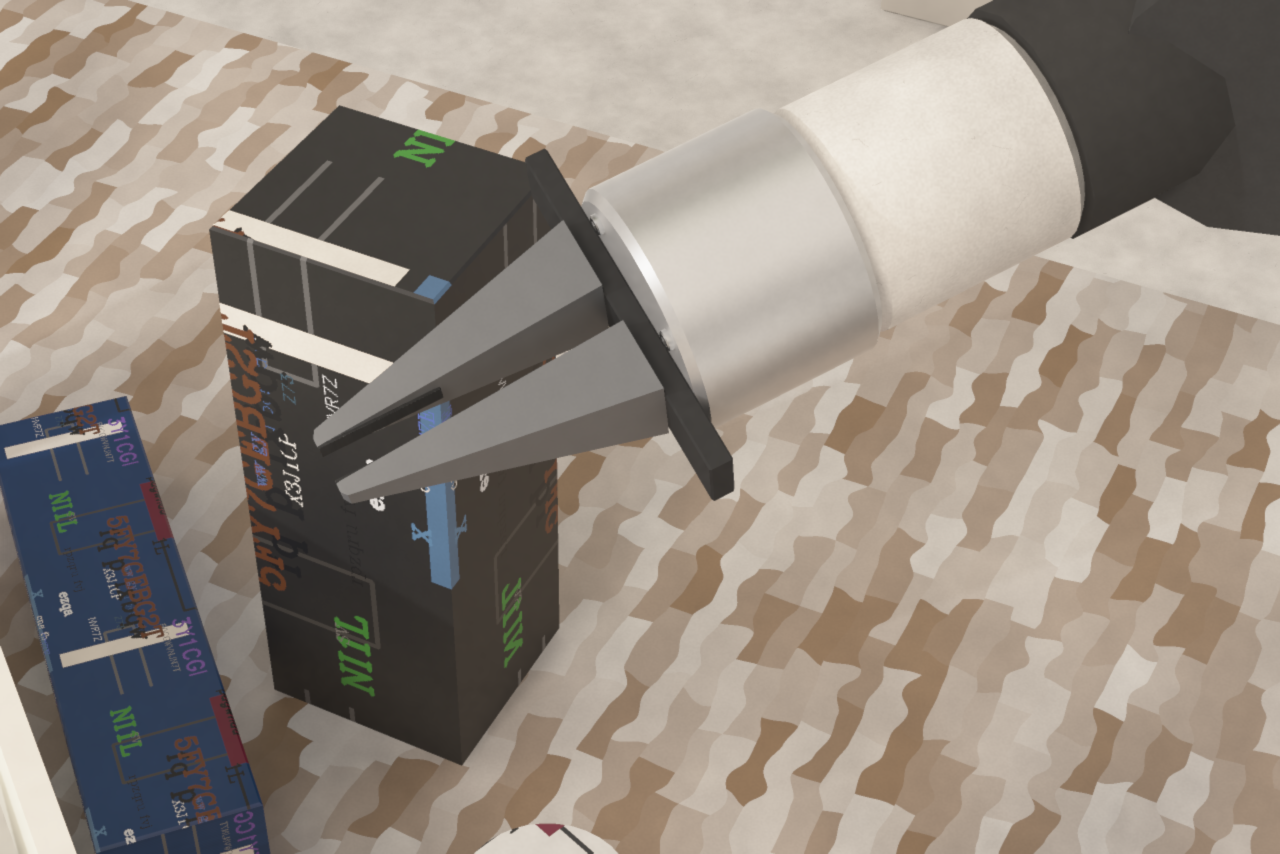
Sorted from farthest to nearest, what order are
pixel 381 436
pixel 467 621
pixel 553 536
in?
pixel 553 536
pixel 467 621
pixel 381 436

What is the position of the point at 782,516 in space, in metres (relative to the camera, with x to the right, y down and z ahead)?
(0.049, 0.031, 0.779)

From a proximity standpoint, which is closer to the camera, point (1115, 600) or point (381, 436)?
point (381, 436)

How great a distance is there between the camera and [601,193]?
1.690 ft

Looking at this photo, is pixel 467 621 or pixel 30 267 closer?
pixel 467 621

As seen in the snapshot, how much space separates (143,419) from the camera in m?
0.811

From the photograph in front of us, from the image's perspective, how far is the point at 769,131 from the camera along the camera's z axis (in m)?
0.515

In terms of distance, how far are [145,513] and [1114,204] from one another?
1.104ft

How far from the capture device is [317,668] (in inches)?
27.50

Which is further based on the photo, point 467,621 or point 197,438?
point 197,438

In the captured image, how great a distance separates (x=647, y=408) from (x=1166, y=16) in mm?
147

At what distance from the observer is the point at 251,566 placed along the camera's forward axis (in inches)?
29.83

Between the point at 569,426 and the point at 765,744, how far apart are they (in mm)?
223

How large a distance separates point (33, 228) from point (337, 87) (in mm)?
148

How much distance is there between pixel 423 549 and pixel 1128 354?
12.76 inches

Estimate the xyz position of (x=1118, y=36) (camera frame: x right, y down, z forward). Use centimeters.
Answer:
(10.9, -8.9, 51.9)

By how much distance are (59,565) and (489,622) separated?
138mm

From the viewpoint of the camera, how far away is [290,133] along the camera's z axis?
94.1 centimetres

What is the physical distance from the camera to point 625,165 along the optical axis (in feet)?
3.045

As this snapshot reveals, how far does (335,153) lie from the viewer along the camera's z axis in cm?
61.9

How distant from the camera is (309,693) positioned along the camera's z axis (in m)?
0.709

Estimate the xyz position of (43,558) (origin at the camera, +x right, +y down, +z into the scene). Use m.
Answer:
(-0.185, 0.041, 0.706)

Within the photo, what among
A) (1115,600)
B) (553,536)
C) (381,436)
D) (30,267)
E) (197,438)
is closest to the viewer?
(381,436)
